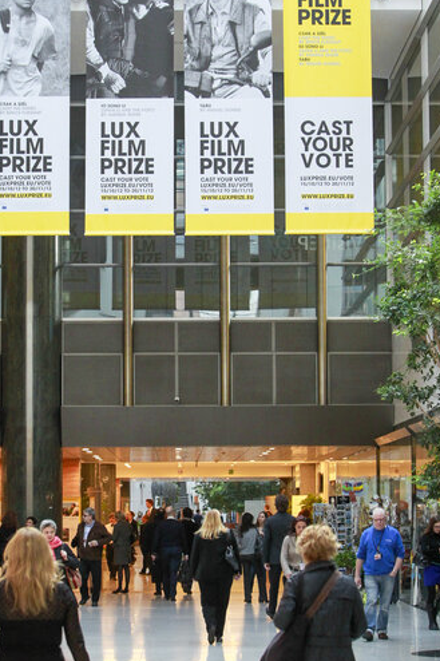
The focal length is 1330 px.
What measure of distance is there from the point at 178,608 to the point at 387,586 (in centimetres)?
668

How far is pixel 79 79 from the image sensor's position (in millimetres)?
30774

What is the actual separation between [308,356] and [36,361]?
19.6ft

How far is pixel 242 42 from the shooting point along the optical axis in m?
22.0

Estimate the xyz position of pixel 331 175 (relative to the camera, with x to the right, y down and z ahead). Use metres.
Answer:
(1.78, -2.47, 21.47)

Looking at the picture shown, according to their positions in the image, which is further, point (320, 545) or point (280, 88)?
point (280, 88)

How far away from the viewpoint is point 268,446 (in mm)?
30234

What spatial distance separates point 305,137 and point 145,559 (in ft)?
42.3

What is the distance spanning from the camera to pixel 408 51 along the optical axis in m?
26.9

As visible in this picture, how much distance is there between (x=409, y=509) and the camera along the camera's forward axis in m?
24.2

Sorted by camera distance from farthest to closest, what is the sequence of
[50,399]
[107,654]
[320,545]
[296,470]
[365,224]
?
[296,470], [50,399], [365,224], [107,654], [320,545]

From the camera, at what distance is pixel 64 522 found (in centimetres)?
3207

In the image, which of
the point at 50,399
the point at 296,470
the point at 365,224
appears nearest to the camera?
the point at 365,224

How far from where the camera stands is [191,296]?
29738 mm

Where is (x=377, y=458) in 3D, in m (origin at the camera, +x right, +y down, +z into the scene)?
(3.44, 2.79, 29.25)

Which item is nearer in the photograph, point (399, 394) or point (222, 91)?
point (399, 394)

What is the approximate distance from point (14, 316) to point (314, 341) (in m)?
6.64

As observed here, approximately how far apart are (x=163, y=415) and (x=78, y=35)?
8.33 m

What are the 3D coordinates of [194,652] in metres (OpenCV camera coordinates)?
(-0.28, 3.58, 14.81)

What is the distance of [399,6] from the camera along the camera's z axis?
25545 millimetres

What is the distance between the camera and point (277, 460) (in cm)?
3901

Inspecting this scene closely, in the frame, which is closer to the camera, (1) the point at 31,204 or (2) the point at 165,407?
(1) the point at 31,204

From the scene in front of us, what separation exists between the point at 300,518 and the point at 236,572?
4.48 meters
